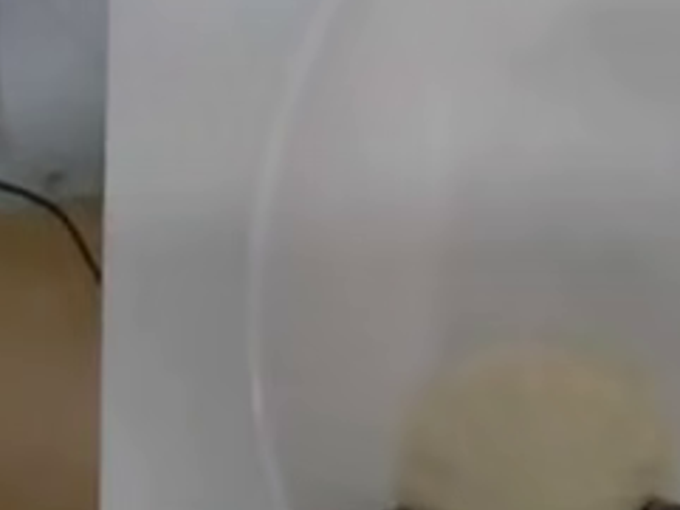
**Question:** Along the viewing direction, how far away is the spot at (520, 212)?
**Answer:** Around 23.2 cm.

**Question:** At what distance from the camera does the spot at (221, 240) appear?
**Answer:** Its depth is about 25.2 cm.

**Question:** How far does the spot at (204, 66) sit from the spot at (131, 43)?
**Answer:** I get 2.1 cm.

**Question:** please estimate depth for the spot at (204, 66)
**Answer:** That's 25.5 cm.

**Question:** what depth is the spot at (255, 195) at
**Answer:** 25.1 cm, roughly.

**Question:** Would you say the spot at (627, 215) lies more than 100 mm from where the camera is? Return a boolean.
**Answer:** True

